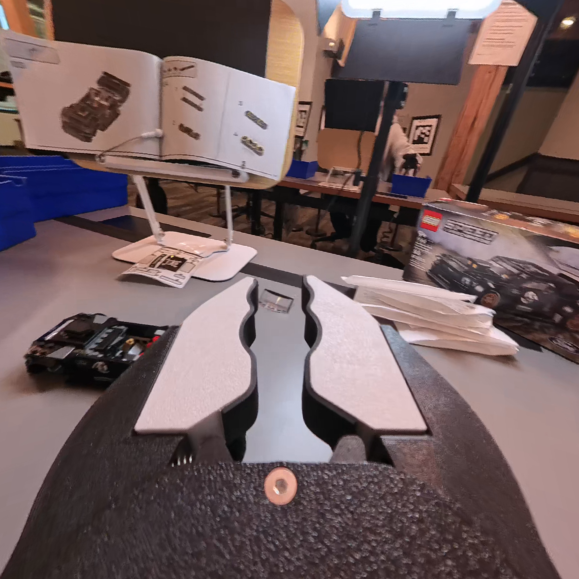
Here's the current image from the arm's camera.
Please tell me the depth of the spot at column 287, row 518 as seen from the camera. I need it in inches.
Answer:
about 1.7 in
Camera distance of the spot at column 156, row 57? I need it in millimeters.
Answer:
about 358 mm
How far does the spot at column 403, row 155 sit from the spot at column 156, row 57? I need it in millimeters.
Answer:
about 1667 mm
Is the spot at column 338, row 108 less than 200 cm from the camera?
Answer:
yes
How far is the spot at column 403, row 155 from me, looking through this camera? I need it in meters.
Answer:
about 1.689 m
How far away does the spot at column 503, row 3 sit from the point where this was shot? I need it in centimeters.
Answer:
about 179.9 cm
